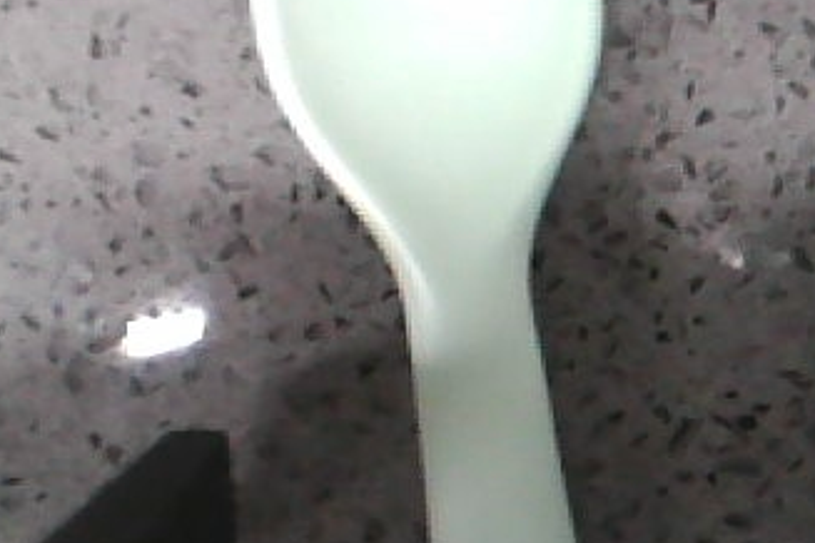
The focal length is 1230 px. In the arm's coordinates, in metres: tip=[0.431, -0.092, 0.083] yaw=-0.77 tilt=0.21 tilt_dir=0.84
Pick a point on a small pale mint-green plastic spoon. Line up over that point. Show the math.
Small pale mint-green plastic spoon: pixel (432, 13)
Going straight down, the gripper lands at: (543, 494)
Gap right in the image: about -0.011 m
Gap up in the image: about 0.045 m
Image right, in the arm's axes = (cos(yaw), sin(yaw)) = (cos(-0.77), sin(-0.77)) = (0.718, -0.696)
Image up, in the arm's axes = (-sin(yaw), cos(yaw)) = (0.696, 0.718)
Move = gap right * image right + gap up * image up = -0.011 * (0.718, -0.696) + 0.045 * (0.696, 0.718) = (0.023, 0.040) m
New position = tip + move = (0.431, -0.092) + (0.023, 0.040) = (0.454, -0.052) m
Length of the move = sqrt(0.023^2 + 0.040^2) = 0.046 m
Lined up before the move (within 0.02 m)? 0.046 >= 0.02, so no
